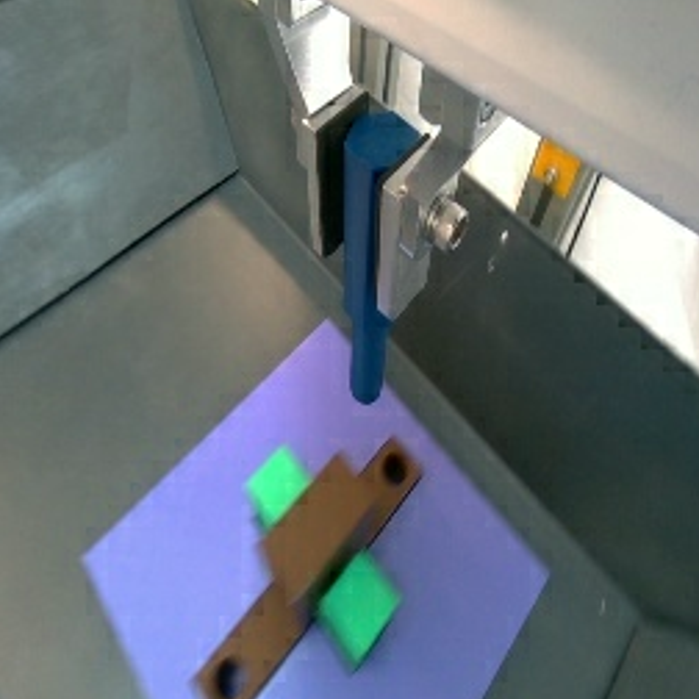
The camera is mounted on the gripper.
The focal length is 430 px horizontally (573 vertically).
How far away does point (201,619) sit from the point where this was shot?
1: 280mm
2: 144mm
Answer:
1
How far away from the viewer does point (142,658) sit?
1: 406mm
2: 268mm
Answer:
2
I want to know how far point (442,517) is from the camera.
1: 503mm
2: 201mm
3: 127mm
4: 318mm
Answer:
4
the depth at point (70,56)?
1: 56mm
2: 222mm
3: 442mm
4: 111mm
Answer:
3
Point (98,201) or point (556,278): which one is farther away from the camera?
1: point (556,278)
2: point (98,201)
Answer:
2
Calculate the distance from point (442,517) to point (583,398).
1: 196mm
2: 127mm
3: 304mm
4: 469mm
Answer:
2
